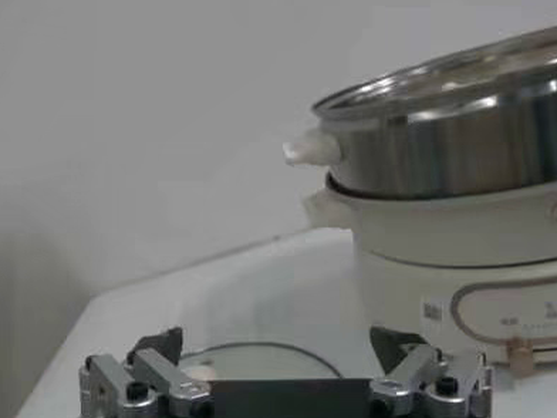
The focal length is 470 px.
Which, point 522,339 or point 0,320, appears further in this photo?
point 0,320

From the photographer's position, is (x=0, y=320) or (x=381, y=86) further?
(x=0, y=320)

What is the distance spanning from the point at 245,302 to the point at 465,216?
34.1cm

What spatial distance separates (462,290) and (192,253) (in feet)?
1.692

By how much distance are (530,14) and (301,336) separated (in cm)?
60.0

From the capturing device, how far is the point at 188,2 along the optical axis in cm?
67.8

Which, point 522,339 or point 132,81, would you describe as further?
point 132,81

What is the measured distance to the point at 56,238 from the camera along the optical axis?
2.460 ft

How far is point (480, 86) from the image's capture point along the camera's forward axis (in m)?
0.292

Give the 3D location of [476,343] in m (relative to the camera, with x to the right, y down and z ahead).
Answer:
(0.149, 0.101, 0.355)

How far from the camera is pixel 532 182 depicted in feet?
0.990

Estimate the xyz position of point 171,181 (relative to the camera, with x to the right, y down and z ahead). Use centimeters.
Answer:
(-17.3, -4.4, 74.4)

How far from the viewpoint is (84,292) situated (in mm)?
778

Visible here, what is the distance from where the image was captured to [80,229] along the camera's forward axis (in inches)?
29.55

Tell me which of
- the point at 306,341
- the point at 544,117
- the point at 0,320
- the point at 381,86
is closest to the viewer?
the point at 544,117

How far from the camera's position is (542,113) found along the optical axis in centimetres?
28.7

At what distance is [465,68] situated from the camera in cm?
53.8

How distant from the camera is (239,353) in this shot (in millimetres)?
487

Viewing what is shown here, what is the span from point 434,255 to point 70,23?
0.606m

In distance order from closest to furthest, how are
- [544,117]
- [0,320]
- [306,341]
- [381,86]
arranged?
1. [544,117]
2. [306,341]
3. [381,86]
4. [0,320]

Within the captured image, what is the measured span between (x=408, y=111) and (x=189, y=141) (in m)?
0.473

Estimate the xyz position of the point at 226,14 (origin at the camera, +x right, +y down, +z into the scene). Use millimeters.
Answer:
(-77, -282, 687)

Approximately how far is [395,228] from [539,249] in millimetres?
97
